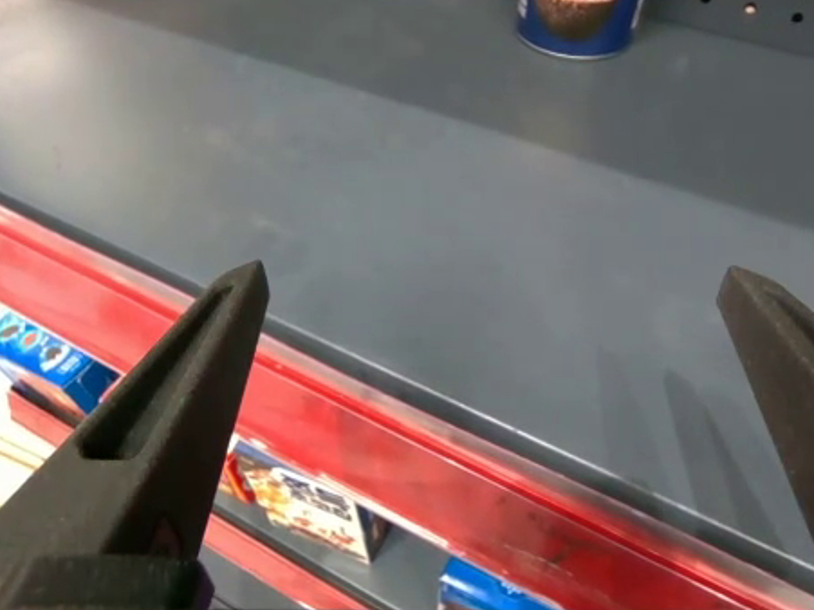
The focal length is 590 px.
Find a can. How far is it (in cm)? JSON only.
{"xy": [580, 11], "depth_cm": 29.0}
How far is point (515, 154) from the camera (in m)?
0.241
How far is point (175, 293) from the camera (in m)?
0.198
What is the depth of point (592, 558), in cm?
15.5
